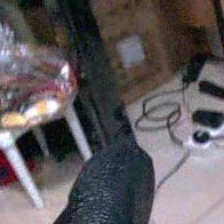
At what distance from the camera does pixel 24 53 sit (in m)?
1.18

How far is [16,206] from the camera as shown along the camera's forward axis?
52.07 inches

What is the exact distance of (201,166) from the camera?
120.3 cm

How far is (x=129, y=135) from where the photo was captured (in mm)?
1331

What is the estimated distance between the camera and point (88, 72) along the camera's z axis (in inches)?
48.61
